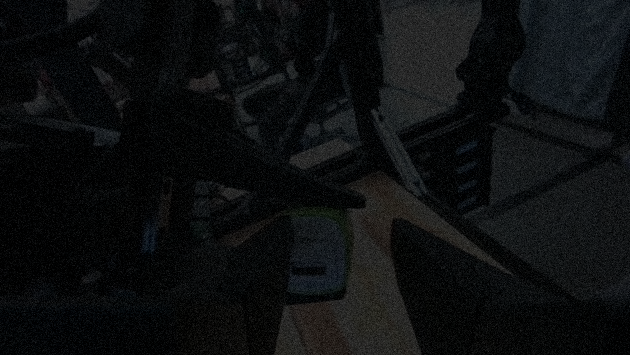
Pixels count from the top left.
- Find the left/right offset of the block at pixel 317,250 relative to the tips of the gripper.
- 1.0cm to the left.
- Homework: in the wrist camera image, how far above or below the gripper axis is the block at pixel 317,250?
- 0.4cm down.
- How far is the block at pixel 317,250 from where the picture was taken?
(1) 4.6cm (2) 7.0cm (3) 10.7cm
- (3)
